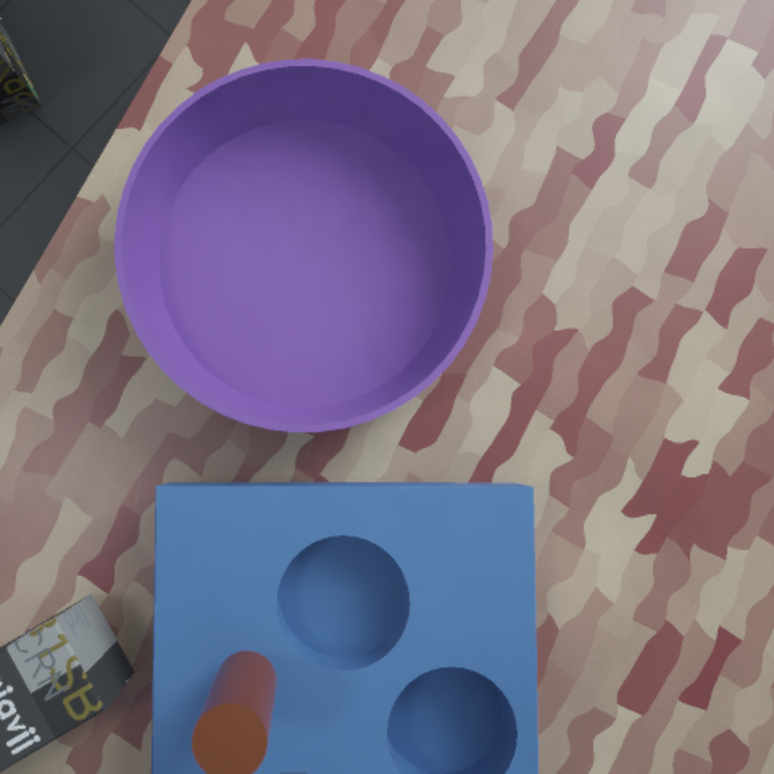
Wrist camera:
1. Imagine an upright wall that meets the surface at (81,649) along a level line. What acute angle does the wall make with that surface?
About 1 degree.
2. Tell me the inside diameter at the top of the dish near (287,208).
About 0.11 metres.
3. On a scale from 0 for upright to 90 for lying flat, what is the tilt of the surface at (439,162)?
About 15 degrees.
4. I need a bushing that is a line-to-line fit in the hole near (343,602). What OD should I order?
About 0.04 metres.
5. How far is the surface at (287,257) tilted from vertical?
About 90 degrees.
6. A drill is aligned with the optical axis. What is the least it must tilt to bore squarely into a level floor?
About 7 degrees.
